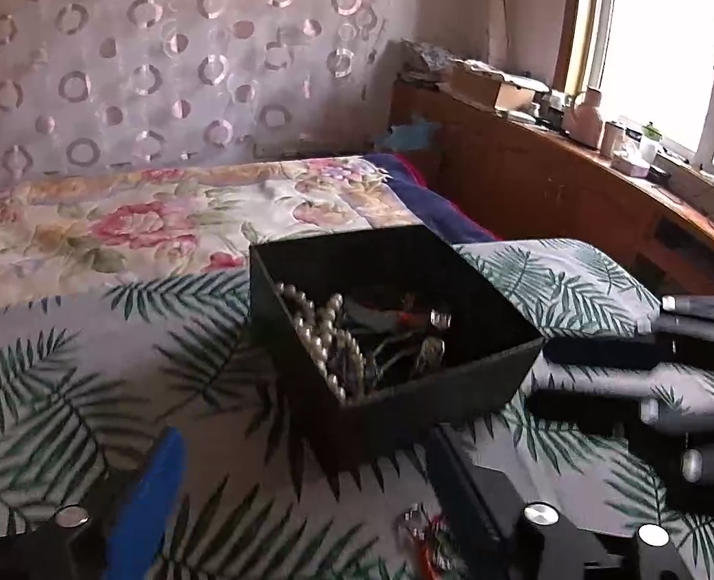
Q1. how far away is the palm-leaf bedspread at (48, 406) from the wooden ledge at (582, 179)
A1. 154.3 centimeters

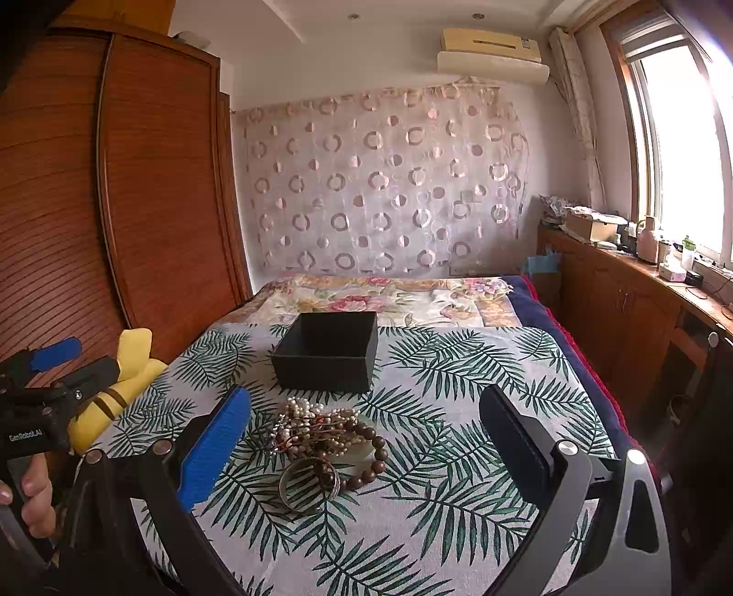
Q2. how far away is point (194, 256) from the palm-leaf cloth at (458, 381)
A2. 121.1 centimeters

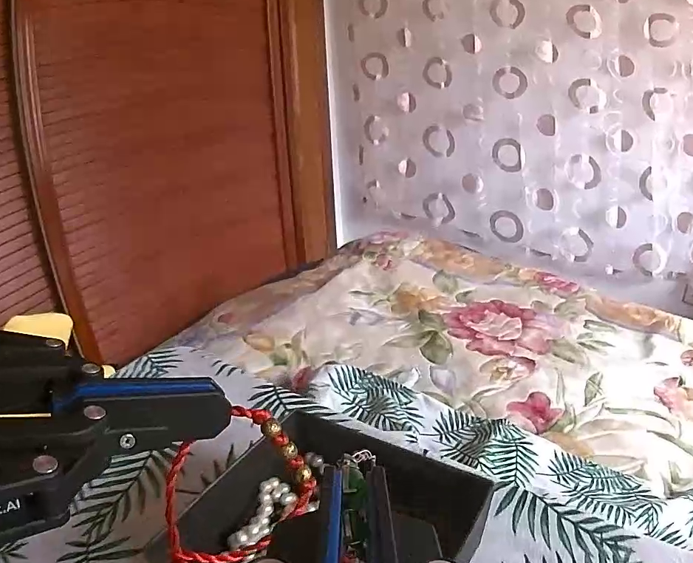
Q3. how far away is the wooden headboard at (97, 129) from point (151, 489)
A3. 80.8 centimeters

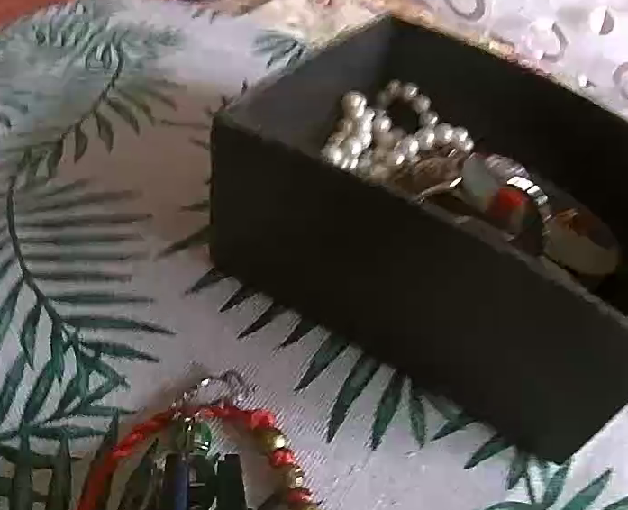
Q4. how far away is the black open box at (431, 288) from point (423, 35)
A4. 13.3 centimeters

